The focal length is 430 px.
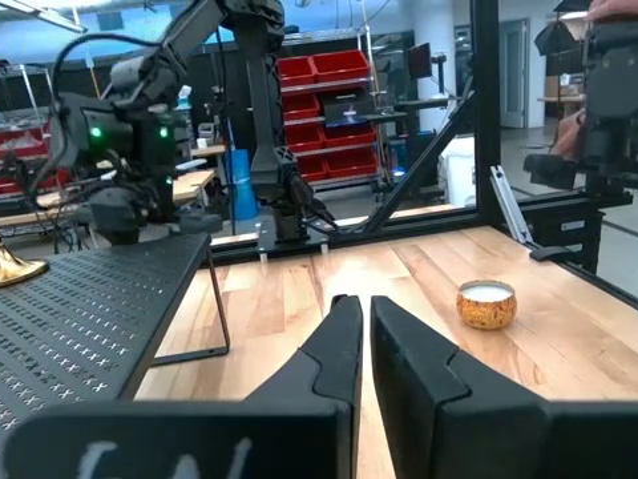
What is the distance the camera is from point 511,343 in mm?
425

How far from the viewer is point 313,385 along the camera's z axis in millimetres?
62

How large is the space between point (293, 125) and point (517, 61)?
7.605 feet

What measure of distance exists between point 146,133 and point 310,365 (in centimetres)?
49.4

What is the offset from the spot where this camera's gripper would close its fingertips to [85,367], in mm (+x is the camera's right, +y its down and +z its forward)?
(-133, 46, 114)

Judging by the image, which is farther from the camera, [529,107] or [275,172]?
[529,107]

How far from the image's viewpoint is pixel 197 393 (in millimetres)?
418

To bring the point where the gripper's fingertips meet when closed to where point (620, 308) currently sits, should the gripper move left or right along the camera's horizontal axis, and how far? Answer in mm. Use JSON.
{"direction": "right", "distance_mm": 318}

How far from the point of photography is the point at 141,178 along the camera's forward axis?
502 millimetres

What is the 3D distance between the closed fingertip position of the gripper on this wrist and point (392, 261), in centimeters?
57.5

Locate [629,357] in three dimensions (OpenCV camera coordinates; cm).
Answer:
(28.1, 10.6, 37.9)

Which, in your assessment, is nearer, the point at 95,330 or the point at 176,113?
the point at 95,330

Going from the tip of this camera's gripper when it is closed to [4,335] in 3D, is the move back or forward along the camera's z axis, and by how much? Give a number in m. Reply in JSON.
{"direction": "forward", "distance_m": 0.164}

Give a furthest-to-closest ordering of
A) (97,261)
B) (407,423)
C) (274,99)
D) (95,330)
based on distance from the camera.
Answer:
(274,99)
(97,261)
(95,330)
(407,423)

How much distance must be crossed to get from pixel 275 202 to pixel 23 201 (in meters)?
1.903

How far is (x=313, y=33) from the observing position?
164.93 inches

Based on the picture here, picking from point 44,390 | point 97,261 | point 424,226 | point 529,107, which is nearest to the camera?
point 44,390

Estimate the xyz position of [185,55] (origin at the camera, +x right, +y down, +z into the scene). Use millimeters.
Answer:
(-169, -234, 550)

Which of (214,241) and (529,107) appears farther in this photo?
(529,107)

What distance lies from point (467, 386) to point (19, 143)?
4392 mm

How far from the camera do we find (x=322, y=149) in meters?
4.807

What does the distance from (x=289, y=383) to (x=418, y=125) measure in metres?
3.798

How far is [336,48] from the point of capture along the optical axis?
4.183 metres

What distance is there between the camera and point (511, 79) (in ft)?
13.312

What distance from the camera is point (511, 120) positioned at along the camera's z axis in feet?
13.477

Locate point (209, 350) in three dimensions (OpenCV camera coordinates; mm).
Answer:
(-123, 125, 484)

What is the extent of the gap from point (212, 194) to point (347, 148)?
104.27 inches
